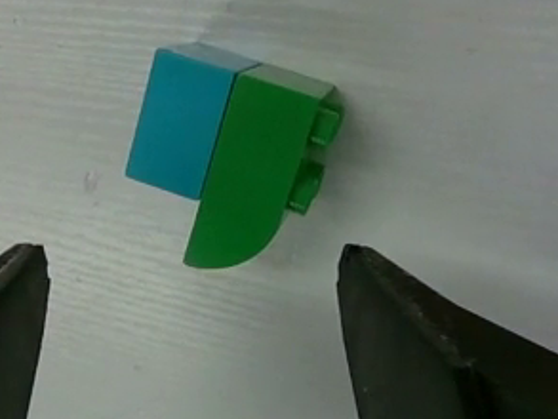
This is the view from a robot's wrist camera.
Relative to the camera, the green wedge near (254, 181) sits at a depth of 17 centimetres.
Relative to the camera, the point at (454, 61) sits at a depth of 18 centimetres.
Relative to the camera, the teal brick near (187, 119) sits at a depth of 17 centimetres.
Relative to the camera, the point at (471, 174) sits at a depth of 19 centimetres.
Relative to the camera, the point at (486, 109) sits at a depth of 19 centimetres.
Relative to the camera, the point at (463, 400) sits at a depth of 8 centimetres.
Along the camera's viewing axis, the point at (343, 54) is 19 centimetres out.
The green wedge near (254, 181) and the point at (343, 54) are 4 centimetres apart.
